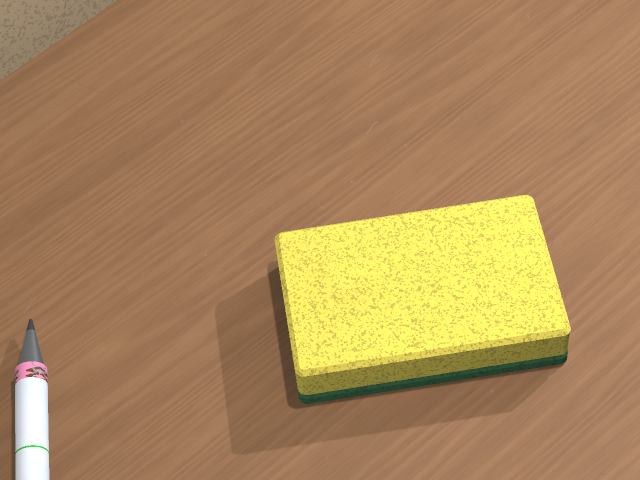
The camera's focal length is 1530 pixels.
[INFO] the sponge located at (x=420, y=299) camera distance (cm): 60.8
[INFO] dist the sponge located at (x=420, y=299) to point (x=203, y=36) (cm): 20.0
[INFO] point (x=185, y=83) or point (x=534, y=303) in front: point (x=534, y=303)
